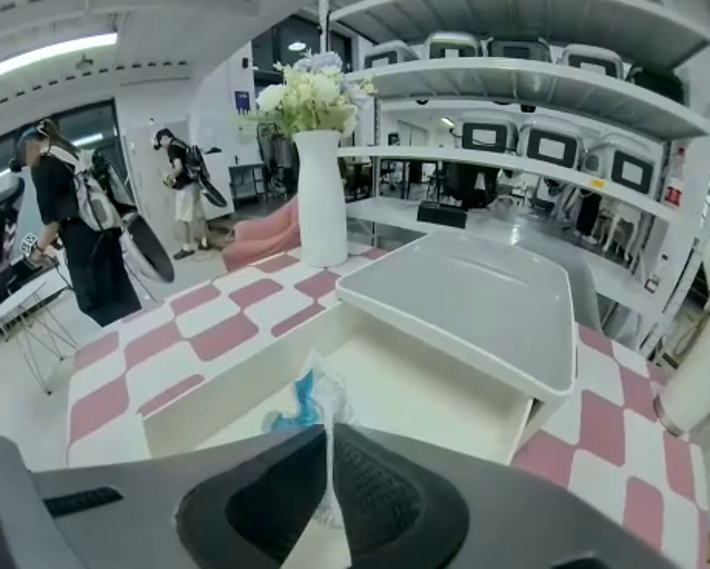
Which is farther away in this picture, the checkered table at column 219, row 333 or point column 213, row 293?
That's point column 213, row 293.
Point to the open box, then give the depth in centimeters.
column 436, row 390, 19 centimetres
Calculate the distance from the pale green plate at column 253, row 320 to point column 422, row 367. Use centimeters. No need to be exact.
I'd need a view that shows the pale green plate, and this one doesn't.
